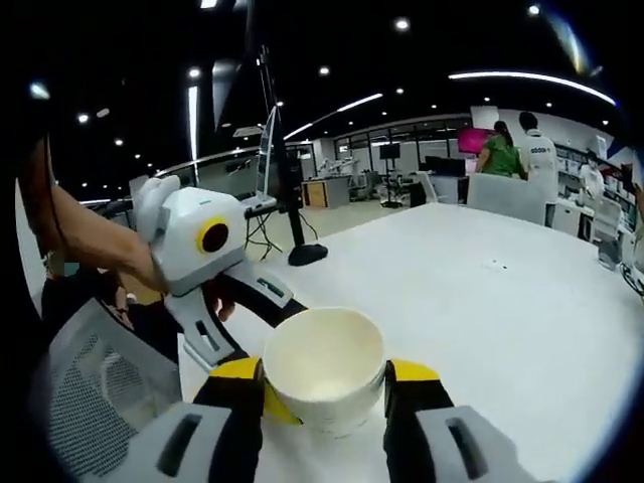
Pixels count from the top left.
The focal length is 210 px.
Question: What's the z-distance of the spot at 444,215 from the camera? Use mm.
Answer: 770 mm.

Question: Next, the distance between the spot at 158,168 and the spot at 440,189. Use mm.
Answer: 7252 mm.

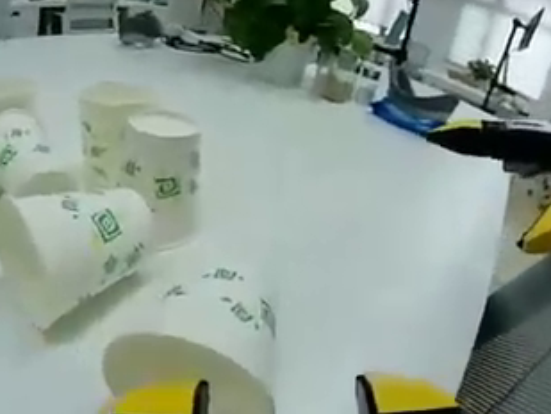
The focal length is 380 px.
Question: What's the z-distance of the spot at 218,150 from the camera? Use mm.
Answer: 435 mm.

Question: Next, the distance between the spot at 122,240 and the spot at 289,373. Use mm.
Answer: 120 mm.

